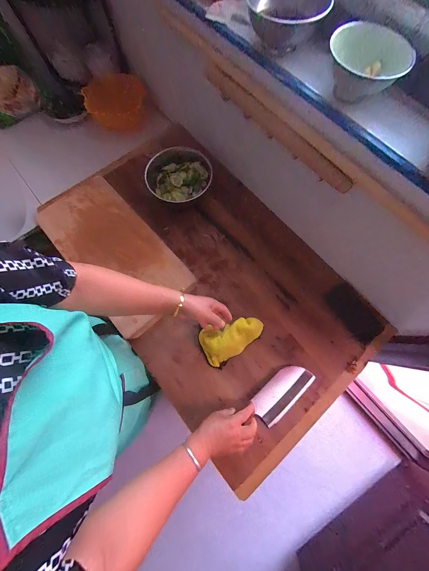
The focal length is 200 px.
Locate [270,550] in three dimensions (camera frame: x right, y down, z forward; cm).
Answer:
(28.1, 133.3, 98.0)

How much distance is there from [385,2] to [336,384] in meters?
0.739

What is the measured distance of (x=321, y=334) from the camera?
1.799ft

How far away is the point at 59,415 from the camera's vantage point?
7.11 inches

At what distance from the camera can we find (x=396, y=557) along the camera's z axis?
793 mm

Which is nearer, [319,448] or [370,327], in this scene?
[370,327]

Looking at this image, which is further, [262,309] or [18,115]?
[18,115]

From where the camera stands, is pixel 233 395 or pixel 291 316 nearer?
pixel 233 395

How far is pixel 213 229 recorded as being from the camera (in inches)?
25.00

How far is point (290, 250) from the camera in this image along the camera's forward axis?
0.622 m

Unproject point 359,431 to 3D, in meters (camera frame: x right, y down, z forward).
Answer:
(0.838, 0.846, 1.131)

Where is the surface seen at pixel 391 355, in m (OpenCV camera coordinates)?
(0.542, 0.215, 0.599)

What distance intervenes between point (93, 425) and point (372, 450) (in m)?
1.550

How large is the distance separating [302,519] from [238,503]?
1.149ft

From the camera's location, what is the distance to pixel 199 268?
1.968ft

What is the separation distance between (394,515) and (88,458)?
1491 mm

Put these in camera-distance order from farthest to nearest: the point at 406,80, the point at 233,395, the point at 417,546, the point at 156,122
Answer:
the point at 417,546
the point at 156,122
the point at 233,395
the point at 406,80

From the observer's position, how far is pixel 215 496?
122.1 centimetres

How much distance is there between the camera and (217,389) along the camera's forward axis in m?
0.510

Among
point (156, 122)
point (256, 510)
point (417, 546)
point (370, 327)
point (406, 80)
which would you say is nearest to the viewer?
point (406, 80)

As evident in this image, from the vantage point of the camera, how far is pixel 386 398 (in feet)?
4.083

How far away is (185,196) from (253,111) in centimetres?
30.4

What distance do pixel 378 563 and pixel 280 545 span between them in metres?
0.418
